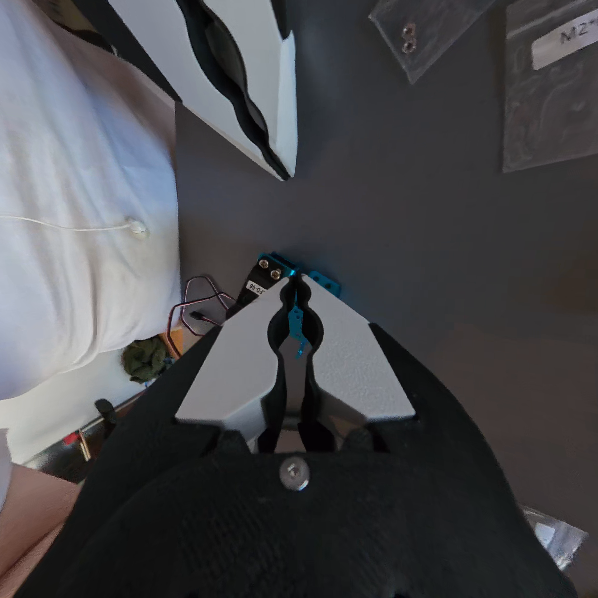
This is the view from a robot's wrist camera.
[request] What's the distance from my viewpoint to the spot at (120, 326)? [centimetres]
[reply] Depth: 24.8 centimetres.
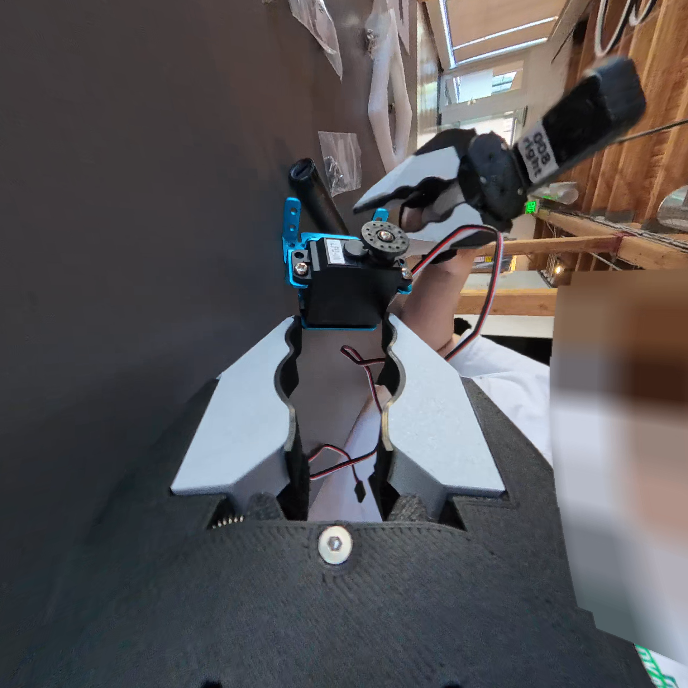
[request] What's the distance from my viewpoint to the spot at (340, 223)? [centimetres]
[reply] Depth: 20.3 centimetres.
